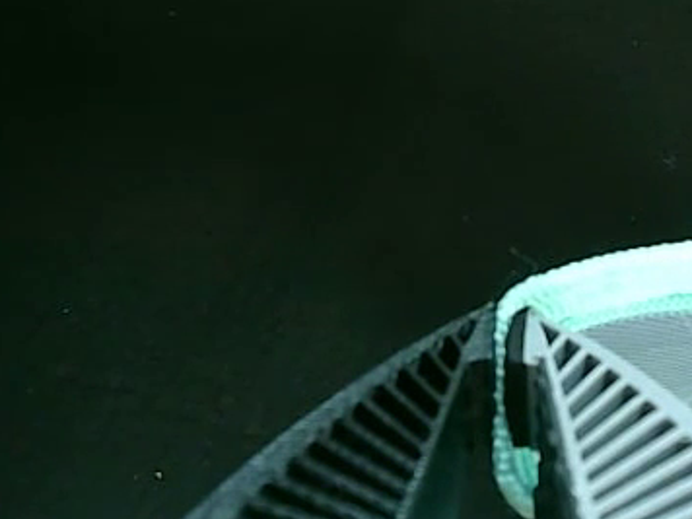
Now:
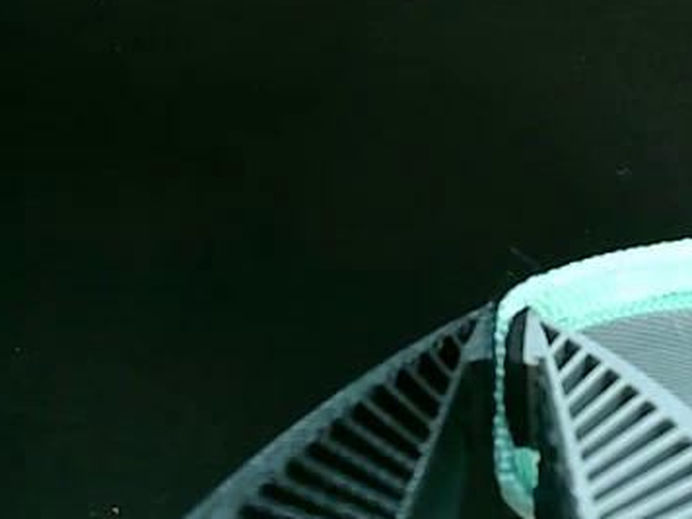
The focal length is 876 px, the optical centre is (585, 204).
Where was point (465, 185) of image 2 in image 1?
[511, 166]
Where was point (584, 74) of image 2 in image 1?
[635, 59]
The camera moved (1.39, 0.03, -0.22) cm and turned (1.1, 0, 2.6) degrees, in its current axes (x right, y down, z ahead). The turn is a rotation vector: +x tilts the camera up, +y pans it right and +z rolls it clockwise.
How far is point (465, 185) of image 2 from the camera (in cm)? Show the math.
Same point in image 1: (511, 166)
Lens distortion: small
Without the rotation = (511, 166) rotated by (-1.1, 0, -2.6) degrees = (510, 186)
Disparity in x = 510 - 465 = 45 px
Pixels from centre = 510 - 585 = -75 px
Depth = (focal length * move right - pixels from centre * move ahead) / disparity = (876 * 1.39 - (-75) * (-0.22)) / 45 = (1217.64 - 16.5) / 45 = 1201.14 / 45 = 26.7 cm
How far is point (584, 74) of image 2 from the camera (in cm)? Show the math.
Same point in image 1: (635, 59)
Lens distortion: small
Without the rotation = (635, 59) rotated by (-1.1, 0, -2.6) degrees = (629, 74)
Disparity in x = 629 - 584 = 45 px
Pixels from centre = 629 - 585 = 44 px
Depth = (focal length * move right - pixels from centre * move ahead) / disparity = (876 * 1.39 - 44 * (-0.22)) / 45 = (1217.64 - (-9.68)) / 45 = 1227.32 / 45 = 27.3 cm
